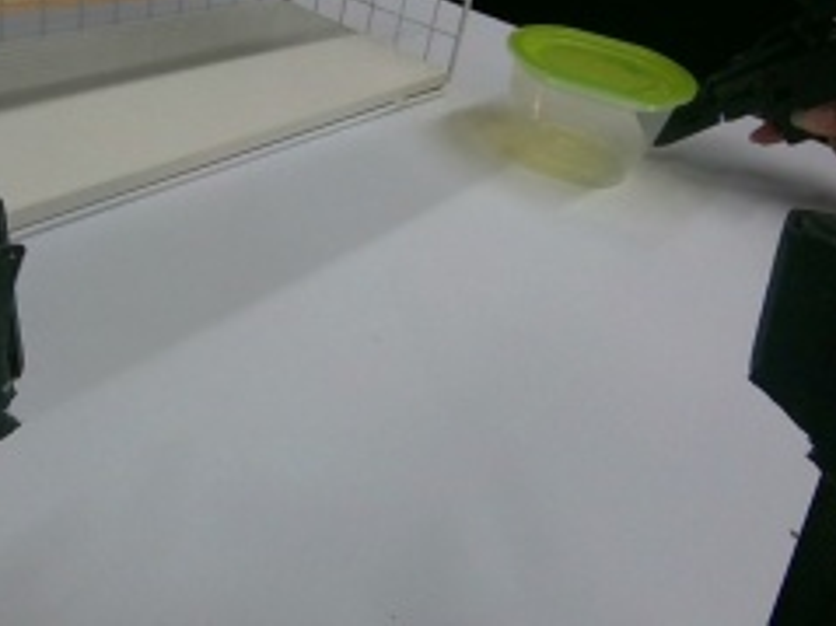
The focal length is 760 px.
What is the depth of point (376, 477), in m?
0.230
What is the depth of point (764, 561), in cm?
22.6
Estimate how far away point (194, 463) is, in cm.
22.3
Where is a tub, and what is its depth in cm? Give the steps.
Location: (596, 103)
Edge pixels: (510, 87), (660, 124)
Span in pixels = √((660 - 510)² + (124 - 87)²) = 154 px
Actual span ≈ 8.7 cm
Distance = focal length · actual span / span in pixels = 760 · 8.7 / 154 = 42.9 cm
